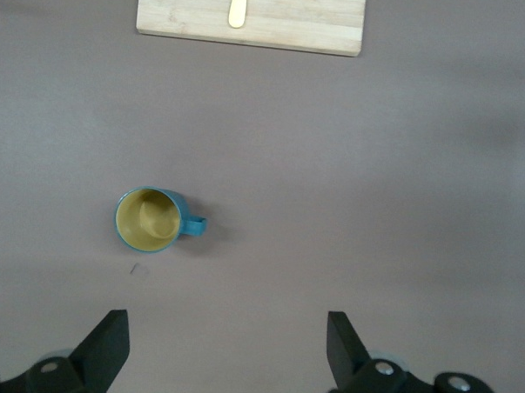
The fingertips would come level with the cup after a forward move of 34 centimetres.
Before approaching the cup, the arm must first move 13 centimetres to the left and 1 centimetre up.
